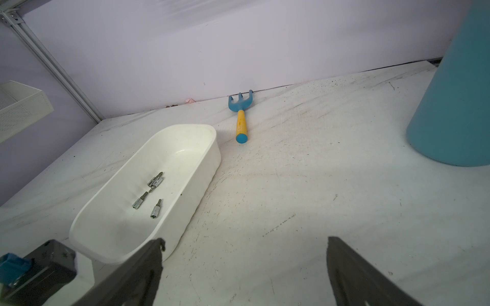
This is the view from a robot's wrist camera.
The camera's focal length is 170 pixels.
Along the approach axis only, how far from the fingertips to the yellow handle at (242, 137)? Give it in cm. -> Only counting the approach direction, the yellow handle at (242, 137) is forward of the fingertip plane by 28.2 cm.
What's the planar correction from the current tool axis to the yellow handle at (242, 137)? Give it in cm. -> The alignment correction needed for the yellow handle at (242, 137) in the end effector's frame is 0.2 cm left and 5.6 cm down.
